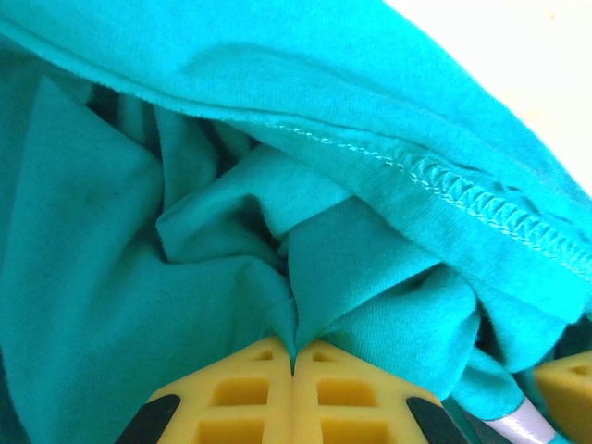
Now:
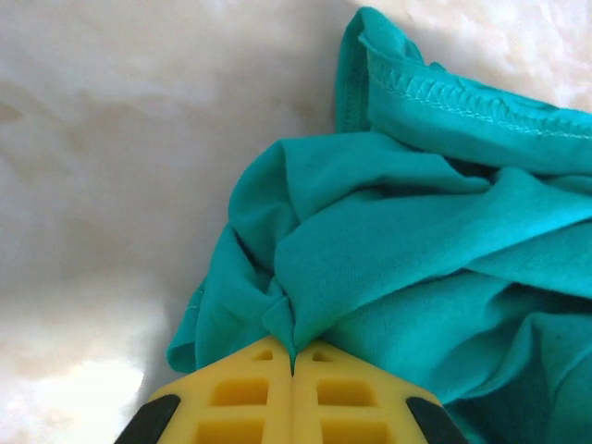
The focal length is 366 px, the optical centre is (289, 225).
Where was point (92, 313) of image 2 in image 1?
out of view
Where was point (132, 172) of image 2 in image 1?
out of view
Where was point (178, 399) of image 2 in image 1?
on the gripper
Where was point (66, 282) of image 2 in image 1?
out of view
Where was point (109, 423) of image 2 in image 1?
out of view
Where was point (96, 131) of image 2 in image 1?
out of view
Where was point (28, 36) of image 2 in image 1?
out of view
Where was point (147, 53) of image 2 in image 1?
out of view
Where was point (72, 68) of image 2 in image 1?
out of view
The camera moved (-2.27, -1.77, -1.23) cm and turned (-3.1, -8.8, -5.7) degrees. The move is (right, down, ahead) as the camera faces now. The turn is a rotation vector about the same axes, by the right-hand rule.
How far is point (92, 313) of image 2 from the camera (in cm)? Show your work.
Match in image 1: out of view, so can't triangulate
Estimated depth ~ 11.8 cm
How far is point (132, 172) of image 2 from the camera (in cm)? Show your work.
Match in image 1: out of view, so can't triangulate
Estimated depth ~ 11.8 cm
